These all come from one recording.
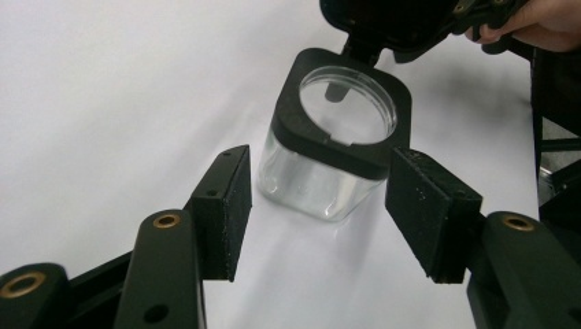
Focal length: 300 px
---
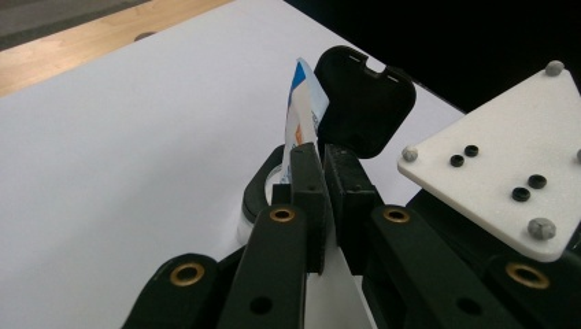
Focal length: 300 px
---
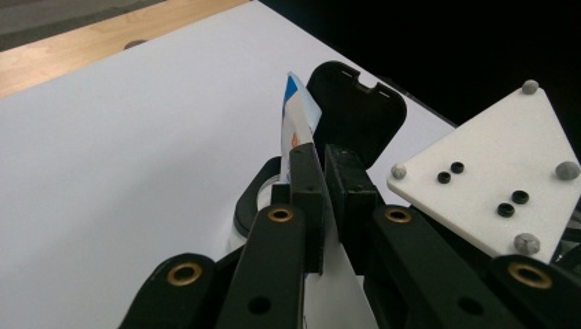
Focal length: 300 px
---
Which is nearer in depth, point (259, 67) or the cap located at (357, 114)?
cap located at (357, 114)
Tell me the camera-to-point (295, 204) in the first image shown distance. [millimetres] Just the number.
208
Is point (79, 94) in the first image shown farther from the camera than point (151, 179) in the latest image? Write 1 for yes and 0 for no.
0
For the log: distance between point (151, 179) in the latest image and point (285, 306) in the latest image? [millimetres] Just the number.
280
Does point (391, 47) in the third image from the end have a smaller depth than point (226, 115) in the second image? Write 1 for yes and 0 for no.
1
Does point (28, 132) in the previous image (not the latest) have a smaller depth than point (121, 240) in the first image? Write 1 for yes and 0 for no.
0
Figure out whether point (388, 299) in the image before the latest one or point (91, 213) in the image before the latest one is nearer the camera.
point (388, 299) in the image before the latest one
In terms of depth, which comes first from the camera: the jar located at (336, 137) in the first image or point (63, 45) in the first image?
jar located at (336, 137) in the first image
